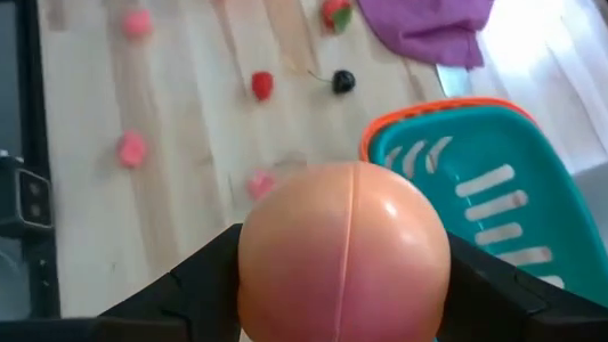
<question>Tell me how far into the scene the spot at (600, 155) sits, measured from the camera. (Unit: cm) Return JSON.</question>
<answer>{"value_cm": 44.1}</answer>
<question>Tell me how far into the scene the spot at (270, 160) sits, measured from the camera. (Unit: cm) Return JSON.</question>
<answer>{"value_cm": 36.9}</answer>
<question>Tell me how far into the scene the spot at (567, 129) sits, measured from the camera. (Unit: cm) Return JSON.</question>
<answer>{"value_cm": 44.6}</answer>
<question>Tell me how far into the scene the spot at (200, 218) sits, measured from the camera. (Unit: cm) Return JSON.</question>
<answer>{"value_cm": 33.9}</answer>
